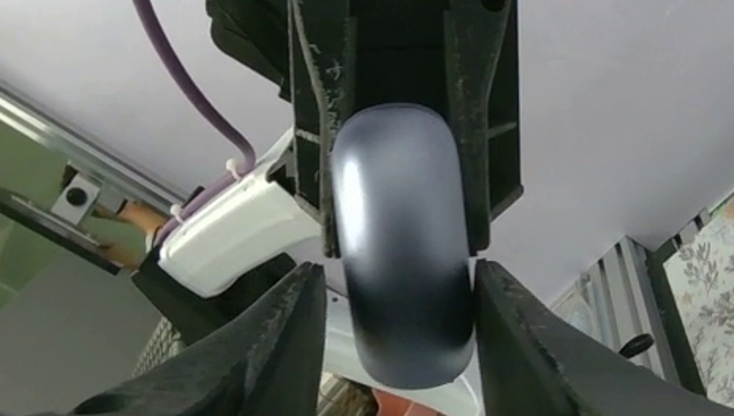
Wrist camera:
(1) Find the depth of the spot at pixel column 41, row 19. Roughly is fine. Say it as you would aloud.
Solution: Seven hundred ninety-four millimetres
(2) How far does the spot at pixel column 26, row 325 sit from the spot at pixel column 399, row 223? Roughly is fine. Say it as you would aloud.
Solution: Two thousand two hundred thirty-four millimetres
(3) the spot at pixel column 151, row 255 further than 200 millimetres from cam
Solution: Yes
